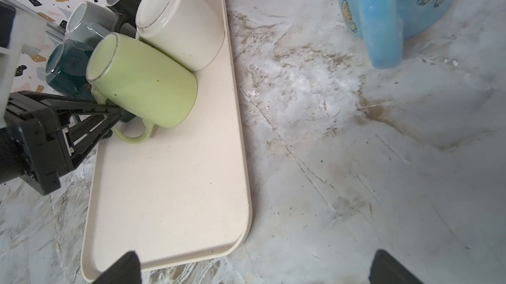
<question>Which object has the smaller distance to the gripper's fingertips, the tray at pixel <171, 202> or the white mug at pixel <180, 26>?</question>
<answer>The tray</answer>
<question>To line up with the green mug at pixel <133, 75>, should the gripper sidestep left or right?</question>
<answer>Left</answer>
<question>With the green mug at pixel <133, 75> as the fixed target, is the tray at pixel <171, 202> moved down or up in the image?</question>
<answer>Up</answer>
